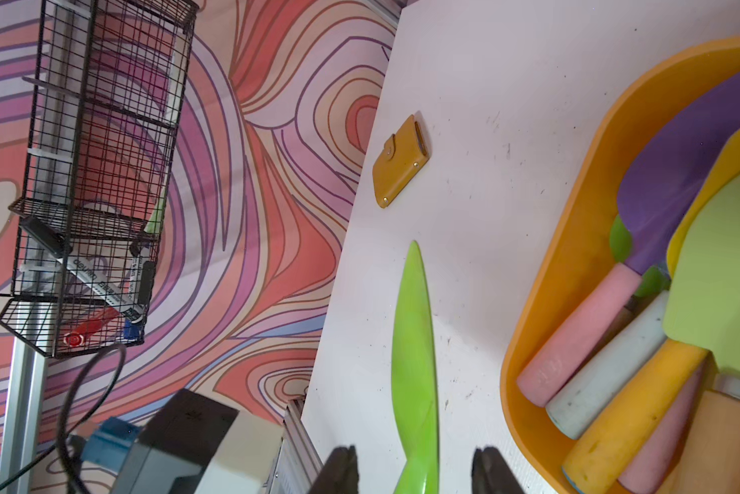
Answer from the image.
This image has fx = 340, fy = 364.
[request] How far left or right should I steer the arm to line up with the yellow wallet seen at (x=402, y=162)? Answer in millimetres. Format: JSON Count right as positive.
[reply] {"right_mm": -30}
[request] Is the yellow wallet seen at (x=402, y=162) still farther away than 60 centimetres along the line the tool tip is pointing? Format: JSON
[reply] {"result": false}
